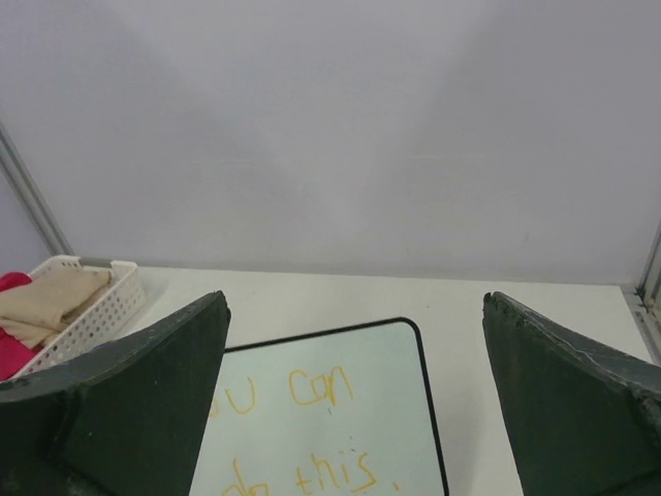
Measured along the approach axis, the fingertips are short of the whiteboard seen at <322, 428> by 6.8 centimeters.
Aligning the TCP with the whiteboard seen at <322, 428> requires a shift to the left.
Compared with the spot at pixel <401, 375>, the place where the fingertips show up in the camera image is higher.
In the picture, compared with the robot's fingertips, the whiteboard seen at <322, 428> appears lower.
